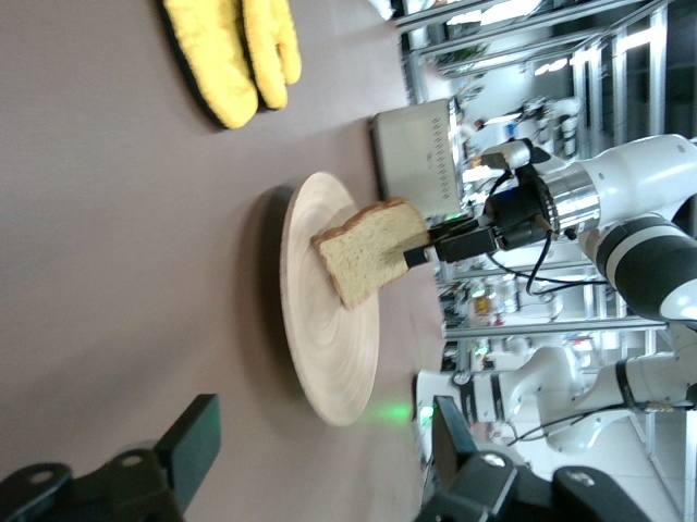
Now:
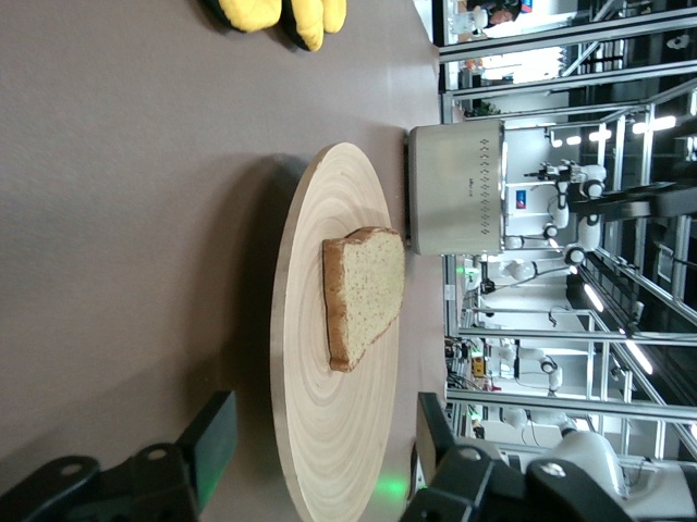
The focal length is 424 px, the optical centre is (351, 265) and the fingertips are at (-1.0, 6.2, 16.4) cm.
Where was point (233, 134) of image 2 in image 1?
[239, 191]
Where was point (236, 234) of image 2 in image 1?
[253, 250]
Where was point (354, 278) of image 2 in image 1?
[342, 257]
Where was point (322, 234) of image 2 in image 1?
[308, 235]
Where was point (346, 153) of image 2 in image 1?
[316, 179]
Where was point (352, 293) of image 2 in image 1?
[341, 266]
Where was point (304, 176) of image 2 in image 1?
[289, 207]
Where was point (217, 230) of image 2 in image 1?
[241, 251]
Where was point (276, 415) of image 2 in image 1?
[293, 358]
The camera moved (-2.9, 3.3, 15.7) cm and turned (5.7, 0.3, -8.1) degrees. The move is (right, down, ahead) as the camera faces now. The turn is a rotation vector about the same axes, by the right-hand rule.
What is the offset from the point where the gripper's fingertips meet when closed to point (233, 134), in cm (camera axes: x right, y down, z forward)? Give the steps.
In image 1: (239, 191)
Lens distortion: small
Corrected for the turn = (239, 191) rotated by (-5.7, -0.3, 8.1) degrees = (247, 219)
Parallax in y = 219 - 134 = 85 px
Pixels from centre = 219 - 265 = -46 px
Depth = (focal length × move down - pixels from centre × move ahead) / parallax = (424 × 3.3 - (-46) × 15.7) / 85 = (1399.2 - (-722.2)) / 85 = 2121.4 / 85 = 25.0 cm
Right of the camera = (x - centre x) × depth / focal length = (233 - 351) × 25.0 / 424 = -7.0 cm
Down from the camera = (y - centre y) × depth / focal length = (134 - 265) × 25.0 / 424 = -7.7 cm
From the fingertips = (right, down, depth) - fingertips = (-7.0, -7.7, 25.0) - (-1.0, 6.2, 16.4) = (-6.0, -13.9, 8.6) cm
Would closing now pinch that exact spot? no
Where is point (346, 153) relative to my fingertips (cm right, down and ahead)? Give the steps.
In image 1: (316, 179)
Lens distortion: small
Corrected for the turn = (316, 179) rotated by (-5.7, -0.3, 8.1) degrees = (324, 218)
Parallax in y = 218 - 153 = 65 px
Pixels from centre = 218 - 265 = -47 px
Depth = (focal length × move down - pixels from centre × move ahead) / parallax = (424 × 3.3 - (-47) × 15.7) / 65 = (1399.2 - (-737.9)) / 65 = 2137.1 / 65 = 32.9 cm
Right of the camera = (x - centre x) × depth / focal length = (346 - 351) × 32.9 / 424 = -0.4 cm
Down from the camera = (y - centre y) × depth / focal length = (153 - 265) × 32.9 / 424 = -8.7 cm
From the fingertips = (right, down, depth) - fingertips = (-0.4, -8.7, 32.9) - (-1.0, 6.2, 16.4) = (0.6, -14.9, 16.5) cm
Would closing now pinch that exact spot? no
